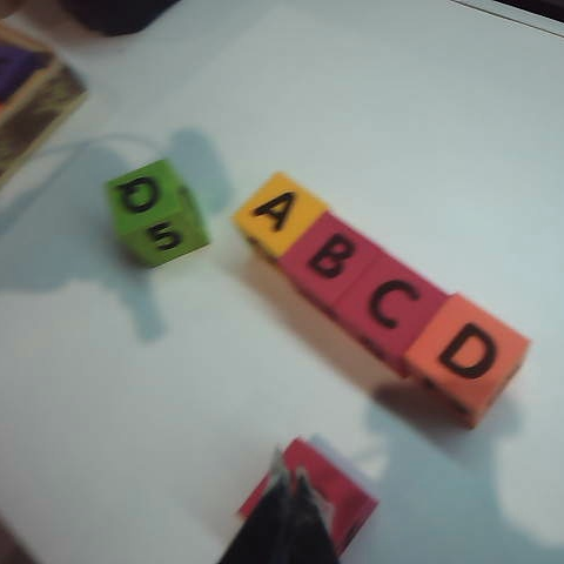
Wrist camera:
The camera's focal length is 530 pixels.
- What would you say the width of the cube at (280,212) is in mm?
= 51
